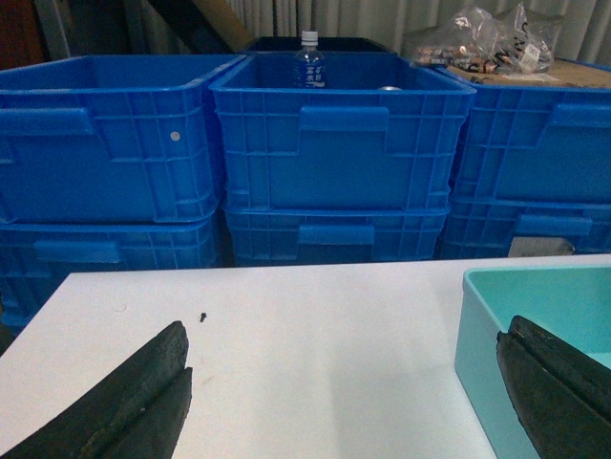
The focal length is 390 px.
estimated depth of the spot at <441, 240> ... 61.8 centimetres.
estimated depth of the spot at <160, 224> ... 49.5 centimetres.
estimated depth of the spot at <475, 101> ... 50.0 centimetres.
